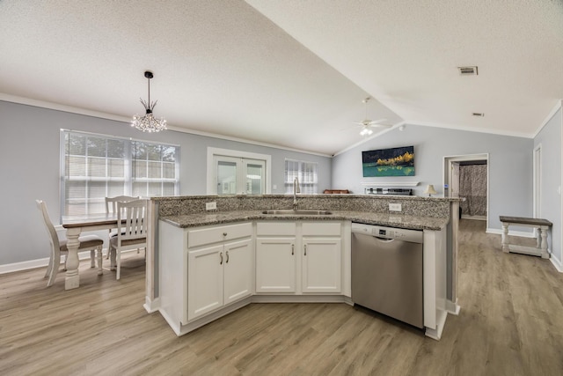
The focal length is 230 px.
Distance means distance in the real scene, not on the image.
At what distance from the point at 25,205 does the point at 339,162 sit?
843 centimetres

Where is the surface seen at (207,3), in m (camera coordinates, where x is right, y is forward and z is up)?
(-0.71, 2.17, 1.77)

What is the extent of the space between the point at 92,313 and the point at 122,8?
113 inches

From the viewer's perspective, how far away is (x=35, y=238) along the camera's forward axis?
339 centimetres

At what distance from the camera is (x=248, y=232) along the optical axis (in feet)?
7.18

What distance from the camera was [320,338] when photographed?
5.77 ft

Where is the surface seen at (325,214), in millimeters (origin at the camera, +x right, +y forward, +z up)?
(474, 2465, -287)

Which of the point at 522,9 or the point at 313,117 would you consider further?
the point at 313,117

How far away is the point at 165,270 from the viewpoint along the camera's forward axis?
2.06 meters

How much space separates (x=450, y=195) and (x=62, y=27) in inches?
353

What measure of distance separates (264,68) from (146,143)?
274cm

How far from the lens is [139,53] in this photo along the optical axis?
2668 mm

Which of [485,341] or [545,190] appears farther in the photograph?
[545,190]

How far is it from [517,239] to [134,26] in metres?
7.68

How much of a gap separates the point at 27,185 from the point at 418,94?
21.3 feet

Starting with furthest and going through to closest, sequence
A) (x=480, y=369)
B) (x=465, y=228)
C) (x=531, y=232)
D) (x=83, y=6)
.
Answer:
(x=465, y=228), (x=531, y=232), (x=83, y=6), (x=480, y=369)

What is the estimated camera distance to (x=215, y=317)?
6.63 feet

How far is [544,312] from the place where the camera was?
213 centimetres

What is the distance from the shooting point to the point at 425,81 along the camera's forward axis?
339 centimetres

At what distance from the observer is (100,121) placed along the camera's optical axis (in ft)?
12.8

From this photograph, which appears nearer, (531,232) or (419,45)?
(419,45)

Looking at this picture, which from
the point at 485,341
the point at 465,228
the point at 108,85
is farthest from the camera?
the point at 465,228

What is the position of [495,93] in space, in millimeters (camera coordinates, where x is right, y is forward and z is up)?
(3102, 3279, 1363)
